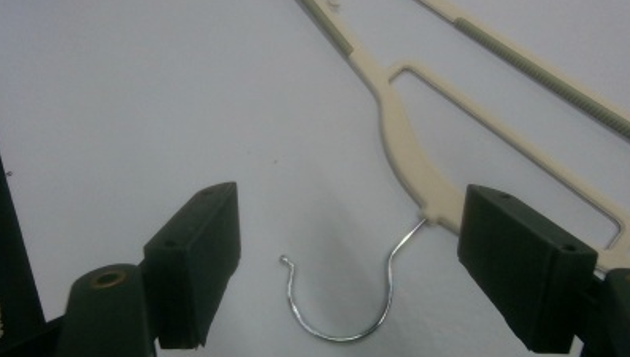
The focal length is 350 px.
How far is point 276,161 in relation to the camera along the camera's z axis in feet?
0.61

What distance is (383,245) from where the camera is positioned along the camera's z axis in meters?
0.17

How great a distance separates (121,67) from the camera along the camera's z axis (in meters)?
0.21

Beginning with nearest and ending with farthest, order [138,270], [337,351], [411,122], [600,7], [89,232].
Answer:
[138,270] → [337,351] → [89,232] → [411,122] → [600,7]

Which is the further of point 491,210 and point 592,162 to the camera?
point 592,162

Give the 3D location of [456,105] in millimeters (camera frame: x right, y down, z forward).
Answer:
(83, -43, 203)

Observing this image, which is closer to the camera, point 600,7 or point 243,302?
point 243,302

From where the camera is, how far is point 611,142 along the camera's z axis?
0.19 m

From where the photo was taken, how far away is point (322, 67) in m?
0.21

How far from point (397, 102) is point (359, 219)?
76 mm

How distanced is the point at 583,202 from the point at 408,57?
0.13 m

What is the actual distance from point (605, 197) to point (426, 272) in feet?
0.35

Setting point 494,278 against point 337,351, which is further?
point 337,351

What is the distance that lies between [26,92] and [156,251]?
207 mm

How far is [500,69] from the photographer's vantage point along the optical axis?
21.6cm

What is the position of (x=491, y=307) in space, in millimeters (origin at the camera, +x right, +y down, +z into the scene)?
(80, 58, 154)

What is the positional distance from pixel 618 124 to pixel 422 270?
150 millimetres

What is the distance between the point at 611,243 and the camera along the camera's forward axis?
167 millimetres

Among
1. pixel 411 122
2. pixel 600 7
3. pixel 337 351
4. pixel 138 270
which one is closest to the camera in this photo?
pixel 138 270

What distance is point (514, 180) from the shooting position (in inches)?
7.17

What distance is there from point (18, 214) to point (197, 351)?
11.6 centimetres

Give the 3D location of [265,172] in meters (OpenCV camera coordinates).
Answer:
(-0.026, -0.003, 0.183)

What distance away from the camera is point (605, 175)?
184mm
